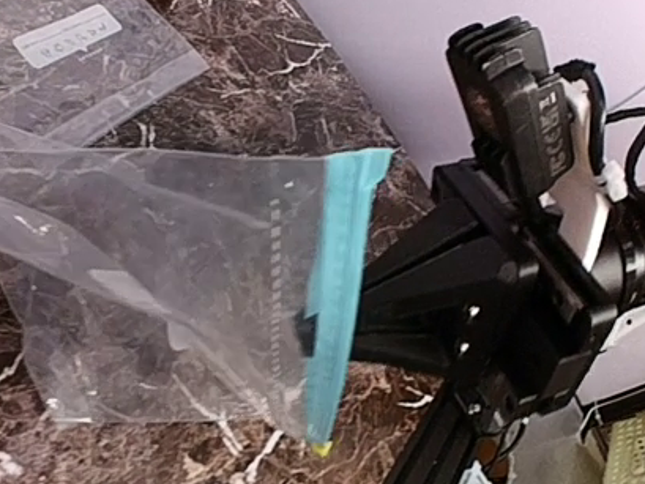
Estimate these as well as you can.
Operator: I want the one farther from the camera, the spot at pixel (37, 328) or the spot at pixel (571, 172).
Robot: The spot at pixel (37, 328) lies farther out.
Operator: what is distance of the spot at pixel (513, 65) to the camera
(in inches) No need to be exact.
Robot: Somewhere near 5 inches.
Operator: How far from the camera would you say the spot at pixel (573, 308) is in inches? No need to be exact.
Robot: It's 7 inches away.
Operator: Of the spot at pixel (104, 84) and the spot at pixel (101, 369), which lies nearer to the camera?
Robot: The spot at pixel (101, 369) is in front.
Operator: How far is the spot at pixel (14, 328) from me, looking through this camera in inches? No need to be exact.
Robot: Roughly 11 inches.
